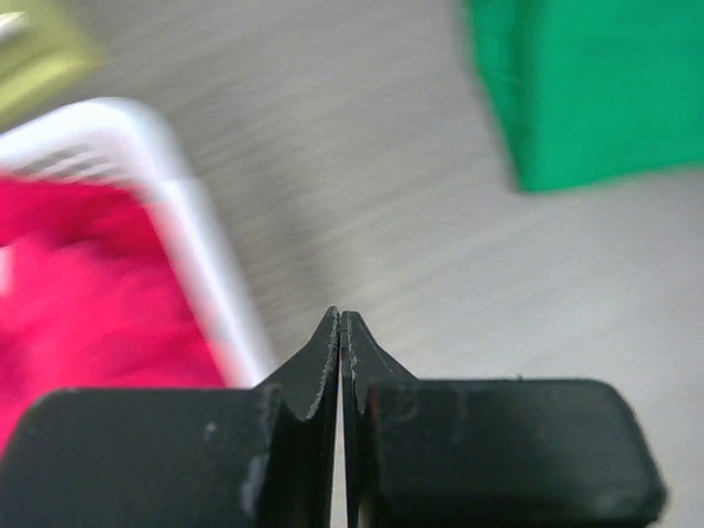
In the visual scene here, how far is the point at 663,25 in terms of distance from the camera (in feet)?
0.94

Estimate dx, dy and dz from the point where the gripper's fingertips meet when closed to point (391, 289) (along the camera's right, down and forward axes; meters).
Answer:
(0.031, -0.001, 0.169)

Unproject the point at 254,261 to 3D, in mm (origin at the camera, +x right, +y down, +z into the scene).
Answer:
(-74, -4, 325)

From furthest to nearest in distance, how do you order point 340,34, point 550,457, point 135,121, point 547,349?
point 340,34 > point 547,349 > point 135,121 > point 550,457

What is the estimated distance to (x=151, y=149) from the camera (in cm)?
23.1

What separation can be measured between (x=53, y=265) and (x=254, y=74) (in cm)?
19.9

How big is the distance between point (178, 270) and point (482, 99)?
0.25 meters

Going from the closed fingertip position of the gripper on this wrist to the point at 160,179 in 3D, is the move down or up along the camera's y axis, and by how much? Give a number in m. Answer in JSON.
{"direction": "up", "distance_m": 0.063}

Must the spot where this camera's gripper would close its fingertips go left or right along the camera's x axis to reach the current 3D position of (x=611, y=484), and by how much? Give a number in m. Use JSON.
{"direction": "right", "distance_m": 0.021}

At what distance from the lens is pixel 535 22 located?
0.962ft

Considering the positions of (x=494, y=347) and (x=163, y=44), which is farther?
(x=163, y=44)

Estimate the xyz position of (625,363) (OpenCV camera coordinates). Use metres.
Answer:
(0.195, 0.069, 0.306)

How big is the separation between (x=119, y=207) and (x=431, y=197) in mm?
213

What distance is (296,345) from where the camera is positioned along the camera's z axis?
0.32m

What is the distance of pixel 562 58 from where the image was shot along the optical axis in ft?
0.96

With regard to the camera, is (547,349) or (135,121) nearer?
(135,121)

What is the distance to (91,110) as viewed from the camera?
8.96 inches

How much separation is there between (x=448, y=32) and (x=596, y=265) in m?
0.21

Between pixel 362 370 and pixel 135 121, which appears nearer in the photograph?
pixel 362 370

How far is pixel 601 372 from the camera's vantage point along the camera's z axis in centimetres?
30.6

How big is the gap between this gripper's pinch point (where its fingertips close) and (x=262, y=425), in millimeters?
117

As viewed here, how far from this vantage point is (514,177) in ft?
1.04

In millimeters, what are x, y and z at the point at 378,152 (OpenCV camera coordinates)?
(19, -85, 324)

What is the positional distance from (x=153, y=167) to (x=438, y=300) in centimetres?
20.5

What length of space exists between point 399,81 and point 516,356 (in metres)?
0.22

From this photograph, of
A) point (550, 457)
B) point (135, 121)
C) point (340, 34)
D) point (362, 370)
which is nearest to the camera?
point (550, 457)

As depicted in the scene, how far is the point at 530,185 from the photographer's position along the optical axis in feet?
1.00
